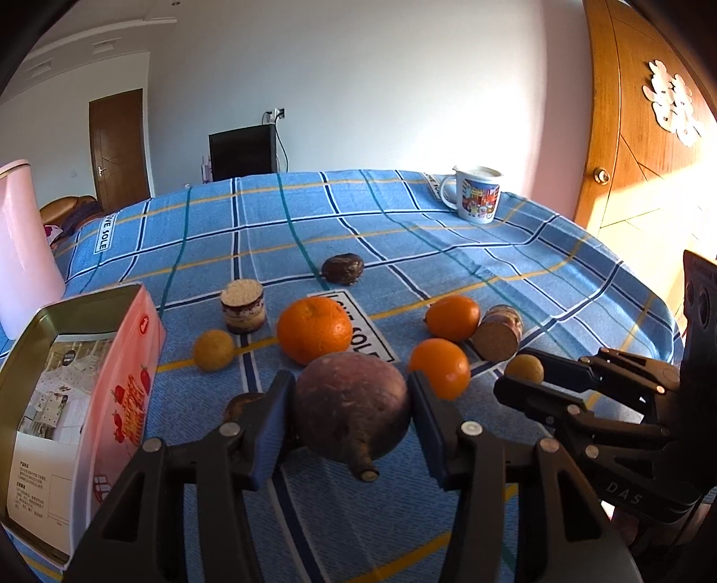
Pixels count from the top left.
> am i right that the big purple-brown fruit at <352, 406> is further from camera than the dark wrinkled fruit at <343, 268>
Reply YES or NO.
NO
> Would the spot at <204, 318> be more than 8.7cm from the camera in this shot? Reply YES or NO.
YES
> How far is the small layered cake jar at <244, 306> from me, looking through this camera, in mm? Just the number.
181
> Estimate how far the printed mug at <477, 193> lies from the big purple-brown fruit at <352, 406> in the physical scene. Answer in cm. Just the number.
46.0
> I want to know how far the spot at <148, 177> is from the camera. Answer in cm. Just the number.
300.6
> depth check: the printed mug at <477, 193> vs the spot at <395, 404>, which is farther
printed mug at <477, 193>
